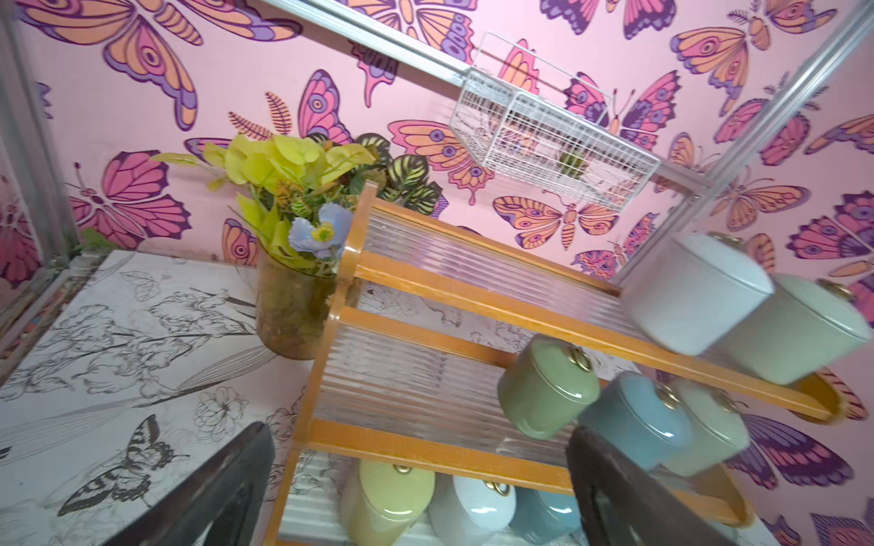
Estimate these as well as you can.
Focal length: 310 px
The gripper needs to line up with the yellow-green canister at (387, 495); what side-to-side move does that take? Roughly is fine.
0.03 metres left.
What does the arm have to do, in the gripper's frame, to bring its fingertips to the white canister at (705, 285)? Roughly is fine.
0.22 metres right, then 0.03 metres down, then 0.14 metres forward.
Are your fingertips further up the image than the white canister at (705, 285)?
No.
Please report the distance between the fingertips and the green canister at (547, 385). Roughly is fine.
0.23 metres.
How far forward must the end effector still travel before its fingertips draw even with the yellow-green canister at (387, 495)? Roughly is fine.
0.09 metres.
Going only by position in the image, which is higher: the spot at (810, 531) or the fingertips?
The fingertips.
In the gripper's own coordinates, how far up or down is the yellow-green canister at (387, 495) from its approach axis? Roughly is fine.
0.20 metres down.
